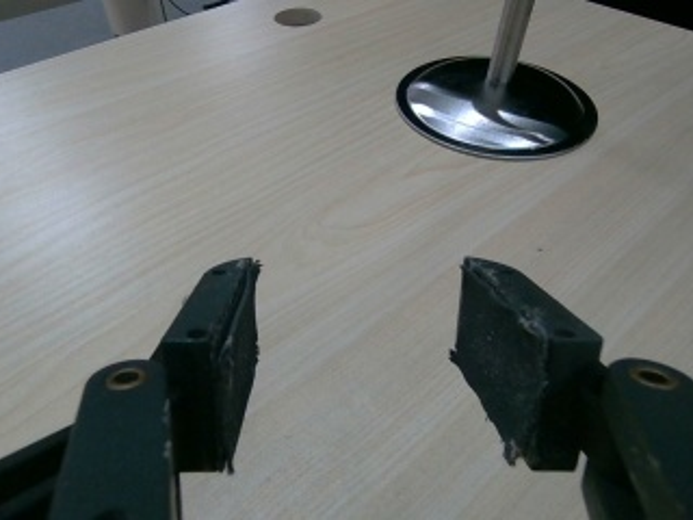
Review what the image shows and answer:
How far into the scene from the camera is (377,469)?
0.185m

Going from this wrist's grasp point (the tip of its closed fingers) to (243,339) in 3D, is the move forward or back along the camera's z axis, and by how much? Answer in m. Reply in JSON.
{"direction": "back", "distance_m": 0.025}

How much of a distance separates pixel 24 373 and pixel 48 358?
1.1 cm

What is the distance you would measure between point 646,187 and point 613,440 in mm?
302

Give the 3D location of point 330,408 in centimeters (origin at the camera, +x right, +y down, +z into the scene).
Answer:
(-0.7, 6.3, 20.1)

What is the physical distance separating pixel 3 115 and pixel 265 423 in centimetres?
32.7

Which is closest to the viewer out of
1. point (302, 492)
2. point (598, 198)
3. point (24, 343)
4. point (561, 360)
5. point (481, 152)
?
point (561, 360)

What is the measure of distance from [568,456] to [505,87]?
34.2 centimetres

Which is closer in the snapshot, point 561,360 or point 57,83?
point 561,360

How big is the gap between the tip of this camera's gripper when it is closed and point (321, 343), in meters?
0.114

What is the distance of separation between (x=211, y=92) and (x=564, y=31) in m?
0.351

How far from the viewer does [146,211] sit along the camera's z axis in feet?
0.914

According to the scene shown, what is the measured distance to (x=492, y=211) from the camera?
29.0 cm

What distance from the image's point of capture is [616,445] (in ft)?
0.208

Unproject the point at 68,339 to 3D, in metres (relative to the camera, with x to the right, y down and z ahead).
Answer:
(-0.134, 0.038, 0.217)

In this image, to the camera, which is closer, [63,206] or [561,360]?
[561,360]

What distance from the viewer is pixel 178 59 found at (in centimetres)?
41.4

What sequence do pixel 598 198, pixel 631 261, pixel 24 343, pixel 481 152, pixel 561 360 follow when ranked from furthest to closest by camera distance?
pixel 481 152 > pixel 598 198 > pixel 631 261 > pixel 24 343 > pixel 561 360

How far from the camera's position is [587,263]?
265mm

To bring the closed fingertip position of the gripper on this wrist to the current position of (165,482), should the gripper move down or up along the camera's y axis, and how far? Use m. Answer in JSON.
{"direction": "down", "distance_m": 0.017}

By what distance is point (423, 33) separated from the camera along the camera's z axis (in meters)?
0.467

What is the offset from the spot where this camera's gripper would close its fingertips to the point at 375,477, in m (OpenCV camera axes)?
(0.008, 0.077, 0.069)

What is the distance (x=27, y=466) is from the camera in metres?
0.061

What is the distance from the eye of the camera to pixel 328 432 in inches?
7.62

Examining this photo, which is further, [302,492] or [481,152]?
[481,152]

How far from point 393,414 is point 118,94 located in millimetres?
333

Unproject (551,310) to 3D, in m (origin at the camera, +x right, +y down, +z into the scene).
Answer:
(0.034, 0.008, 0.080)
